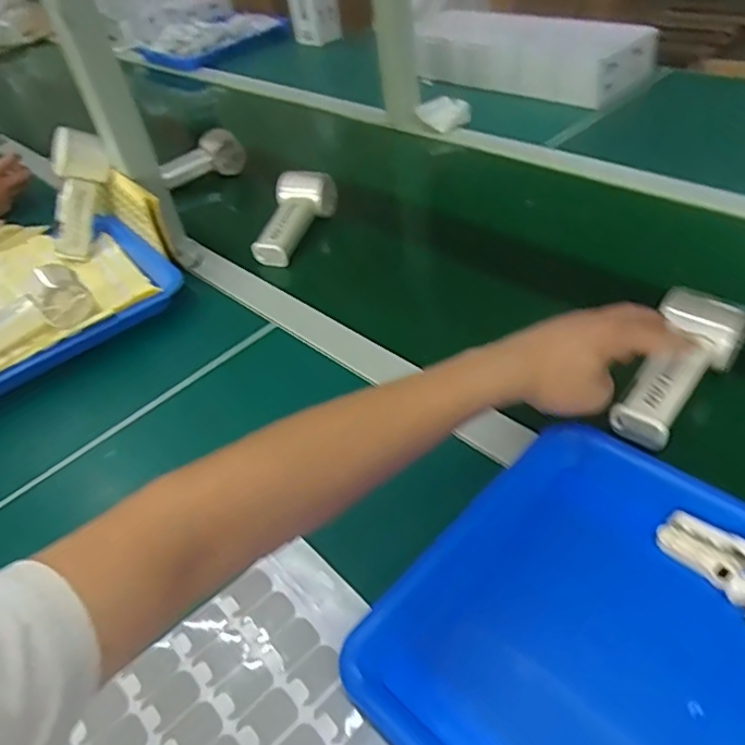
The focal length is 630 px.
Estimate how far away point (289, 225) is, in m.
0.771
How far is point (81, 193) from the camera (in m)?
0.770
